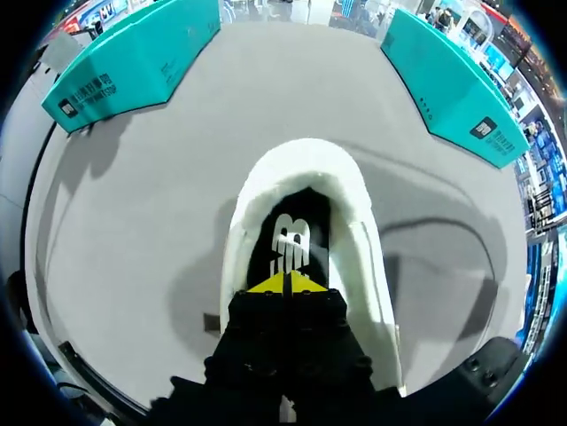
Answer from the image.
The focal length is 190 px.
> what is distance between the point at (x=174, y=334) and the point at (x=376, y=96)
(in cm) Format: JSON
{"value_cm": 40.4}
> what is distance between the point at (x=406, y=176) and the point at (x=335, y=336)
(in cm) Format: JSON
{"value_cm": 20.8}
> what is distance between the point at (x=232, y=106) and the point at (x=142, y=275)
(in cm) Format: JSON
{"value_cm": 22.3}
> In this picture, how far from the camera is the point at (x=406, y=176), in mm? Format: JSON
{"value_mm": 197}
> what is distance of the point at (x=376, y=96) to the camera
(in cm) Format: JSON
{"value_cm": 23.6}
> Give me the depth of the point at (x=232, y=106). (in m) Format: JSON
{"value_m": 0.206}
